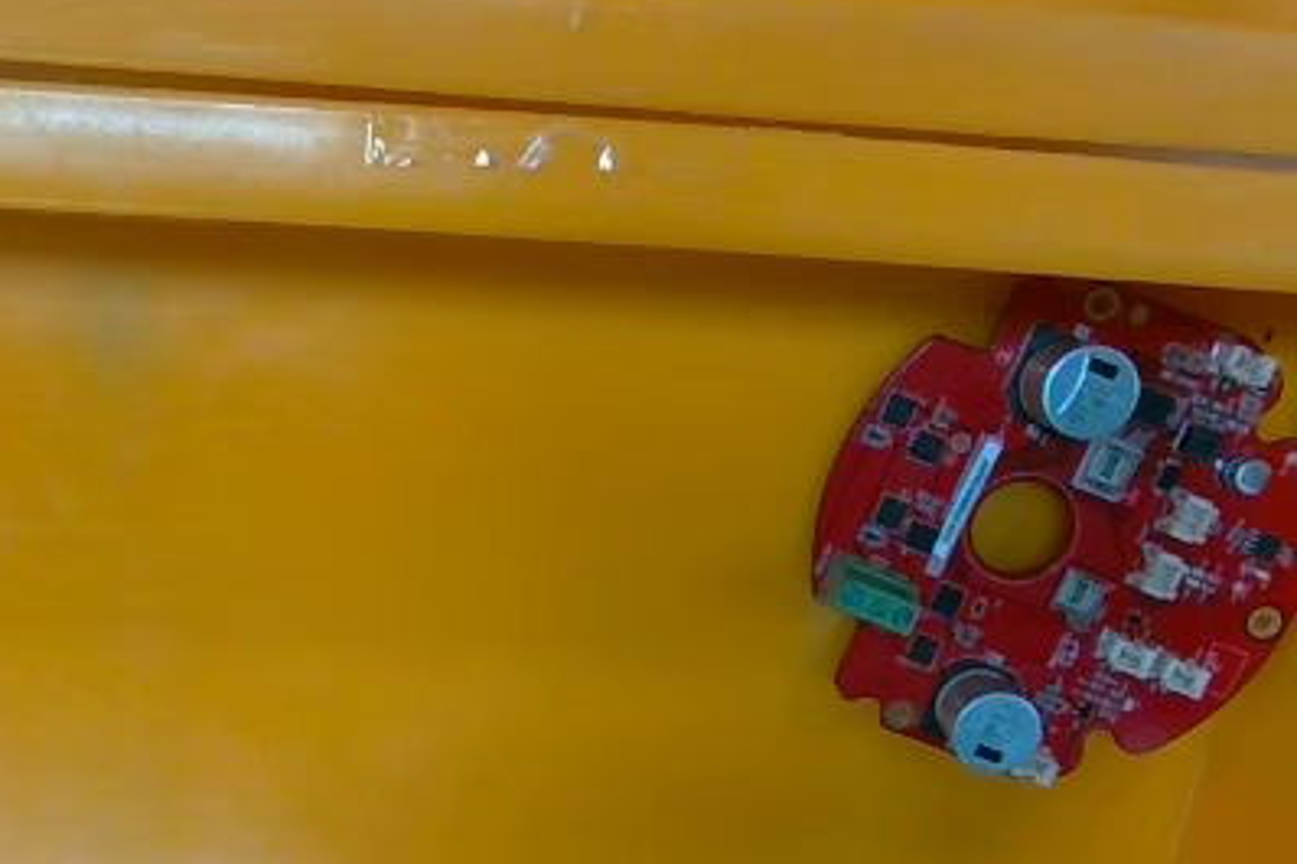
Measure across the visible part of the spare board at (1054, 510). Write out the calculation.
Real size: about 9.3 cm
Endpoints: (1054, 291), (1054, 780)
Size in pixels = 780 - 291 = 489 px
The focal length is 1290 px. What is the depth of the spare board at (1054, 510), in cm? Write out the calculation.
Distance from the camera = focal length * real size / size in pixels = 1290 * 9.3 / 489 = 24.5 cm
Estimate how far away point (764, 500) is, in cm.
24.5
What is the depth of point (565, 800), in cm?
26.6
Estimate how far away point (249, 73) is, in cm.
15.7
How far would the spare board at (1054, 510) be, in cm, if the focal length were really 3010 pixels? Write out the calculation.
Distance from the camera = focal length * real size / size in pixels = 3010 * 9.3 / 489 = 57.2 cm
